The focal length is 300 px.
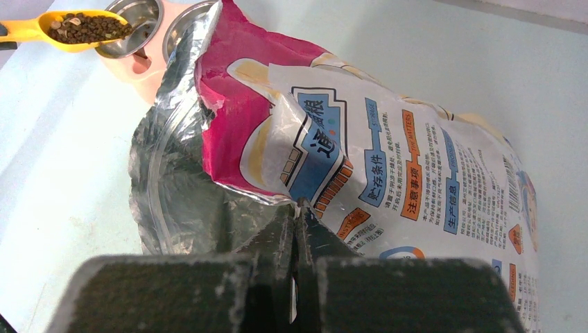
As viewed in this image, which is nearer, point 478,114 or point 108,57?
point 478,114

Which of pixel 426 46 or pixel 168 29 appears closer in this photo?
pixel 426 46

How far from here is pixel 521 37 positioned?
386mm

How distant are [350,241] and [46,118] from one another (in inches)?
24.83

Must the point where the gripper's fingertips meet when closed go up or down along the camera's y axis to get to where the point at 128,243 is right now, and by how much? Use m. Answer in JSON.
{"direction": "down", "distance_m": 0.093}

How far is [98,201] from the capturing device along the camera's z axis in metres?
0.46

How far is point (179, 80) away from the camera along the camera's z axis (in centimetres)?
18.8

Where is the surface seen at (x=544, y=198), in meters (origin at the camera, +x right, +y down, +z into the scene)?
(0.274, 0.035, 0.326)

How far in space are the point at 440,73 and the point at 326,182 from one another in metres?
0.33

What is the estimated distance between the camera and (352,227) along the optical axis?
16.1 cm

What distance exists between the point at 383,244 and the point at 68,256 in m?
0.49

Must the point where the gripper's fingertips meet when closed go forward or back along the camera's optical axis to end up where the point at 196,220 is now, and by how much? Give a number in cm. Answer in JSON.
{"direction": "forward", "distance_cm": 4.1}

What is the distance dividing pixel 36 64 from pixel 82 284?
0.78 meters

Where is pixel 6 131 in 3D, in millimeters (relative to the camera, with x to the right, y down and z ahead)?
(-545, -67, 555)

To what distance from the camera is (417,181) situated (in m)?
0.17

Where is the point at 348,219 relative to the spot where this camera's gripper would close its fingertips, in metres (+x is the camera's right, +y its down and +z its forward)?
(0.028, 0.010, 0.010)

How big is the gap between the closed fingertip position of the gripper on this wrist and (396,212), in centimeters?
5.6

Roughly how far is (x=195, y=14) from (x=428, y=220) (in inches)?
18.16

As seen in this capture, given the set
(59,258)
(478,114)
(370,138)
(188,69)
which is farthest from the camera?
(59,258)

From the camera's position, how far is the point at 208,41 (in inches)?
5.44

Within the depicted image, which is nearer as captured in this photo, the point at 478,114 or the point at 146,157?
the point at 146,157

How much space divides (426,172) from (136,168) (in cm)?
18.6

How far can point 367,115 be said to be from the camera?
0.17 metres

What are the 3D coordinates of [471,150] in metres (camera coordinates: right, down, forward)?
(0.126, -0.012, 0.214)

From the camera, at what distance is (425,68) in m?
0.40

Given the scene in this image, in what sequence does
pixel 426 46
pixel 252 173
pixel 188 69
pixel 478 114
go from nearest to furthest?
pixel 252 173 < pixel 188 69 < pixel 478 114 < pixel 426 46

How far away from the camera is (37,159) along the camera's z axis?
1.699 ft
